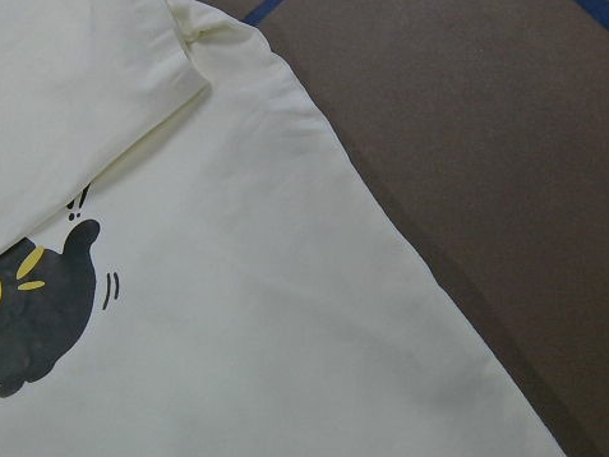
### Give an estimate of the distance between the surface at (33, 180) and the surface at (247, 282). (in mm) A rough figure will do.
183 mm

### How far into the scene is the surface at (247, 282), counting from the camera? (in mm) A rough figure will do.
308 mm

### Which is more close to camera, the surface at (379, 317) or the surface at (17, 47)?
The surface at (379, 317)

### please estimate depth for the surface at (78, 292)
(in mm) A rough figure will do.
357 mm

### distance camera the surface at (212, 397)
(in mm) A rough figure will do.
301 mm

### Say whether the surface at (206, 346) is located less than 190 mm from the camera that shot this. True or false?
False

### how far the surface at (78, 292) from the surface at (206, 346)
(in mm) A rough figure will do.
100 mm

